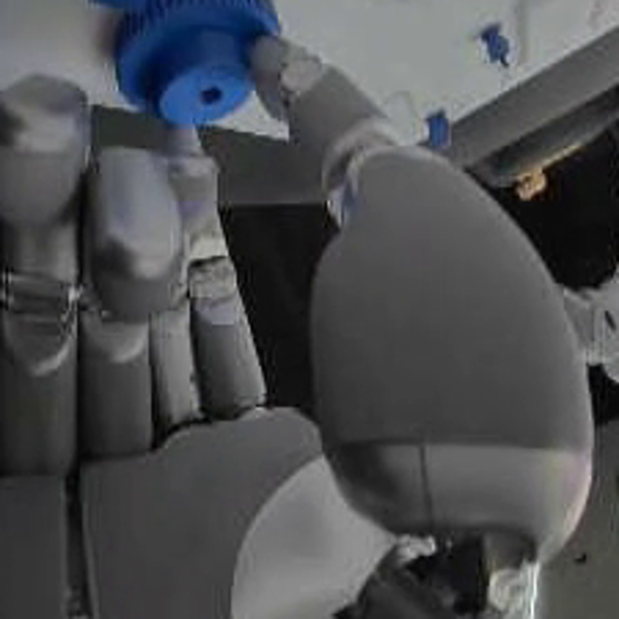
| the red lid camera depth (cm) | Not in the image |
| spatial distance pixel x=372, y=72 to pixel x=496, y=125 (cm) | 36.2 |
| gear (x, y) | x=196, y=42 |
